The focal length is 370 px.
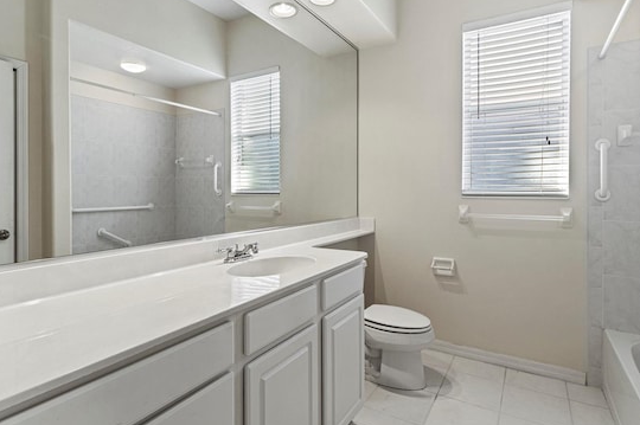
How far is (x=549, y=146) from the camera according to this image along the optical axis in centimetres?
227

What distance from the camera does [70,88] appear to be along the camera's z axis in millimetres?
1264

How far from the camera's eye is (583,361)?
7.40 ft

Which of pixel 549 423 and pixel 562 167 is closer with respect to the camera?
pixel 549 423

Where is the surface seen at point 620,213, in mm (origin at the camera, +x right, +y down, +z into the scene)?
(1705, 4, 2094)

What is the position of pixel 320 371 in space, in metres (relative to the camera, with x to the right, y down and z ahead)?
(0.00, 0.63, 1.48)

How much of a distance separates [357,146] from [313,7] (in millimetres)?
1079

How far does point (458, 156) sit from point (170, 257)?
195 cm

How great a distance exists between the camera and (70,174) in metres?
1.27

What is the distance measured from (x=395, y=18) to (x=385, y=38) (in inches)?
6.4

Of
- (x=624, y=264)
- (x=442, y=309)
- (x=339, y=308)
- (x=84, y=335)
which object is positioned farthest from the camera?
(x=442, y=309)

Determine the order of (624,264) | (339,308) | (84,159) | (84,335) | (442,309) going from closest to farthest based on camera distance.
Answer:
1. (84,335)
2. (84,159)
3. (339,308)
4. (624,264)
5. (442,309)

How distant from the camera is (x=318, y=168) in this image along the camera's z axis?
261 cm

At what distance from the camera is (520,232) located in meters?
2.36

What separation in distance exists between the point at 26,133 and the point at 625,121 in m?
2.82

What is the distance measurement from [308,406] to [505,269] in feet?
5.46

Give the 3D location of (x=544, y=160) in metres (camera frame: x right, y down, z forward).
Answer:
(1.40, -0.33, 2.28)

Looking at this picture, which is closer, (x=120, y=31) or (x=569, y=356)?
(x=120, y=31)

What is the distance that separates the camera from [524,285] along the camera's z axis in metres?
2.38

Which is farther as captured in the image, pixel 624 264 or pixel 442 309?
pixel 442 309

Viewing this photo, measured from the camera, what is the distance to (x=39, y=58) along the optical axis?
1176mm

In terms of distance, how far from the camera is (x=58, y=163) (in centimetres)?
123

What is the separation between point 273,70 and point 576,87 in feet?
6.00
